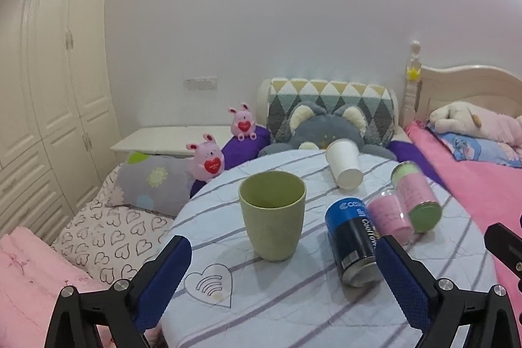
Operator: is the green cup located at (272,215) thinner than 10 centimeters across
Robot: yes
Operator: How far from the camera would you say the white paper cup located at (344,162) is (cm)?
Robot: 41.7 centimeters
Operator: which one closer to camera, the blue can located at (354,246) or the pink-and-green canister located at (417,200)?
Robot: the blue can
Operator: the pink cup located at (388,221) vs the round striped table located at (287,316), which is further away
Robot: the pink cup
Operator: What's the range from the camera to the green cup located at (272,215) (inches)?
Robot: 9.2 inches
